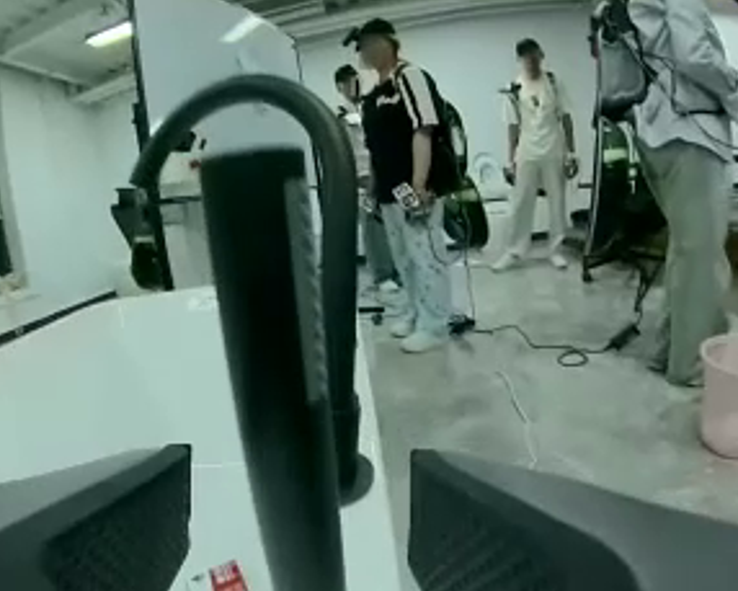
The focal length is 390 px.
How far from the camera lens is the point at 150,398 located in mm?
943

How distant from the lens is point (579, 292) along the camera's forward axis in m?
2.34

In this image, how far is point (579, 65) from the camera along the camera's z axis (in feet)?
11.16

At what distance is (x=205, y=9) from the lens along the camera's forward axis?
1.17 meters

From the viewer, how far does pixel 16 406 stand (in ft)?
1.92

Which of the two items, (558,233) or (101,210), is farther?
(101,210)

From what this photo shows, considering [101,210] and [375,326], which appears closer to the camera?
[375,326]

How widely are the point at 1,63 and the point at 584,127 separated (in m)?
5.76

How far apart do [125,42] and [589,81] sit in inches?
186.60

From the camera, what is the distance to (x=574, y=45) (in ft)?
10.98

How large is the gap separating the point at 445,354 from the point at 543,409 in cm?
54.7

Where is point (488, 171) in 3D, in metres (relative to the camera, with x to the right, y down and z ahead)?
(1.214, -1.208, 3.738)

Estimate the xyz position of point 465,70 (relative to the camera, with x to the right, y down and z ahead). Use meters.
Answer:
(1.013, -2.179, 3.484)

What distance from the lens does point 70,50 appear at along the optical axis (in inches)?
105.77

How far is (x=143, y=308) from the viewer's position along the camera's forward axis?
926mm

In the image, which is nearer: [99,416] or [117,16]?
[99,416]

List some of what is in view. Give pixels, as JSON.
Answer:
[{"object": "wand", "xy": [282, 367]}]

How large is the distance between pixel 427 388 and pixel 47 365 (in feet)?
4.07
